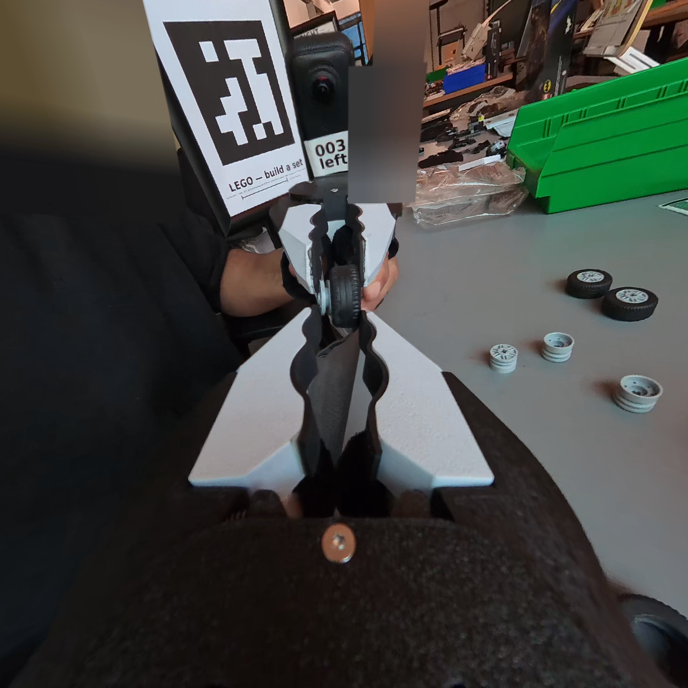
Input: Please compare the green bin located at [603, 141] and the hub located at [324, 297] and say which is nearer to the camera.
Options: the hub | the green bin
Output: the hub
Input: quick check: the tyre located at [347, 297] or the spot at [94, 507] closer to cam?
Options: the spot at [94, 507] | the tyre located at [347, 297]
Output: the tyre located at [347, 297]
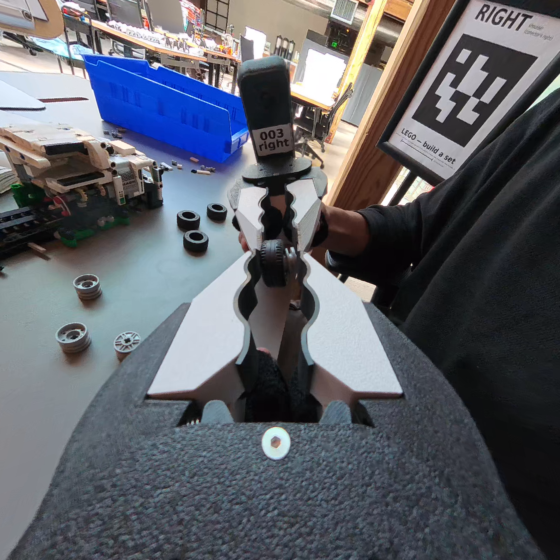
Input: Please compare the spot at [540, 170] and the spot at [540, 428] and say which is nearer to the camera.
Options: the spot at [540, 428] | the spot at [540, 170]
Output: the spot at [540, 428]
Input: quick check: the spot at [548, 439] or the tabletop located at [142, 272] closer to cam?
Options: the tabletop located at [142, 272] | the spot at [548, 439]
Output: the spot at [548, 439]
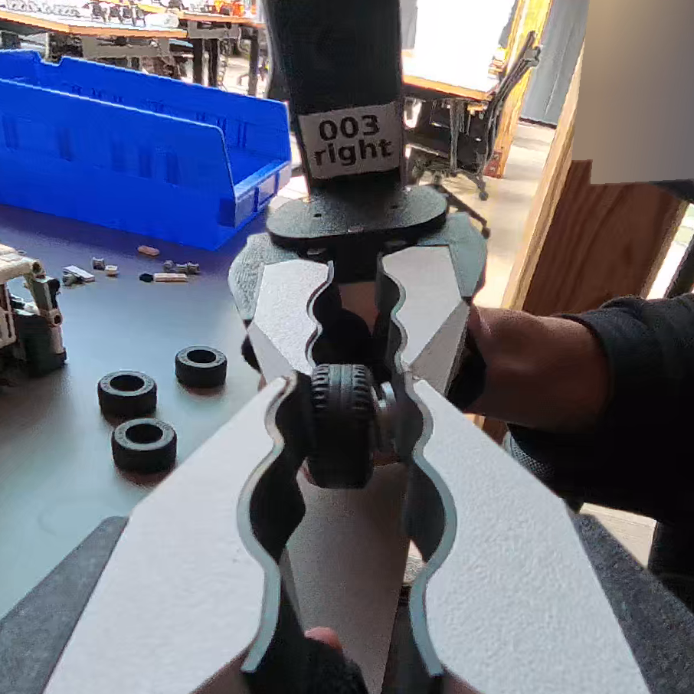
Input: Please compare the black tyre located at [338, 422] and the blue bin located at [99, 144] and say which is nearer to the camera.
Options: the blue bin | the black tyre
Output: the black tyre
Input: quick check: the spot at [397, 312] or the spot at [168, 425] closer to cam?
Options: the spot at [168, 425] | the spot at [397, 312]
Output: the spot at [397, 312]
